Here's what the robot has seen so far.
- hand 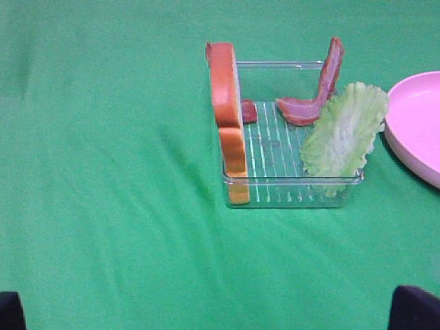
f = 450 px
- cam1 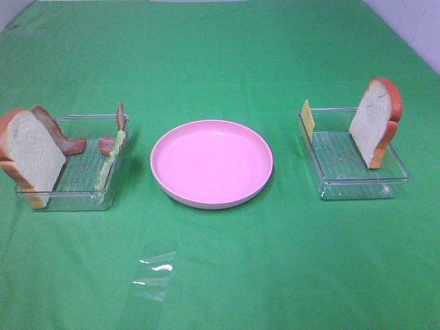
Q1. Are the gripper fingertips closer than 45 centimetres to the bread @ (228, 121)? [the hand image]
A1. Yes

